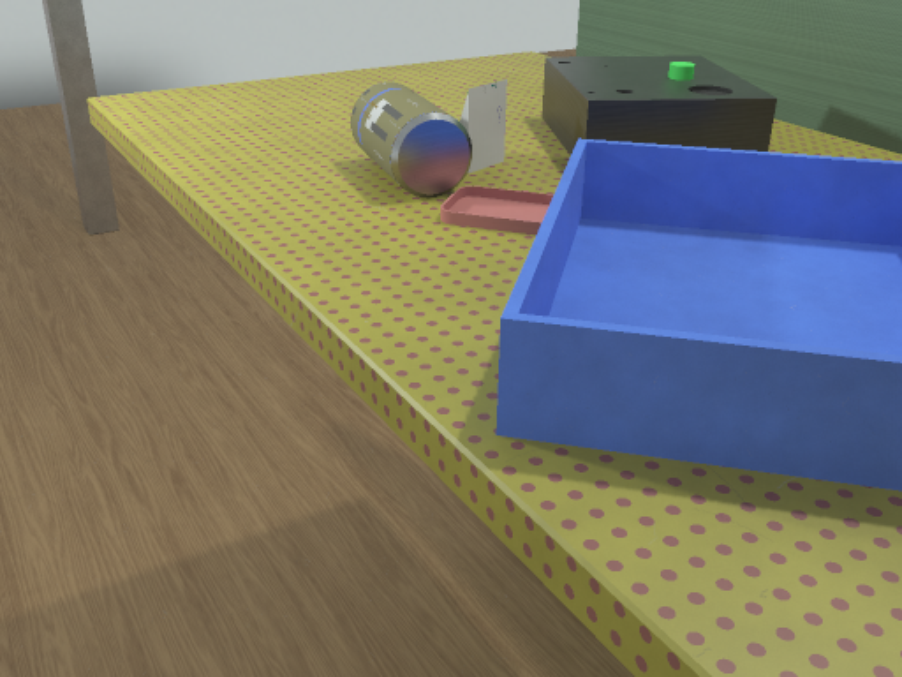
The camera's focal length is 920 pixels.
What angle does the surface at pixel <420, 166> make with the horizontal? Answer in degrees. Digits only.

90

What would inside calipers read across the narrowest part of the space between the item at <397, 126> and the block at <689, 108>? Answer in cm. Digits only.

11

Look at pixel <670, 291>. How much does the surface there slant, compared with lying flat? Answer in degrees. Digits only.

0

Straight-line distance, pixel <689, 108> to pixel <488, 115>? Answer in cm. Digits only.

17

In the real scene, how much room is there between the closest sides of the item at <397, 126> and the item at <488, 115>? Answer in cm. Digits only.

1

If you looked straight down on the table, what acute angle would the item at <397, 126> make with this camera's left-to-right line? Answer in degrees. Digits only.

69

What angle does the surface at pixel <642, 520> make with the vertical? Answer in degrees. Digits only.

90

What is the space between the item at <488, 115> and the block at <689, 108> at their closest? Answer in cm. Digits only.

6

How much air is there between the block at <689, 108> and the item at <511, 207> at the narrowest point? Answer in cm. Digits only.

9

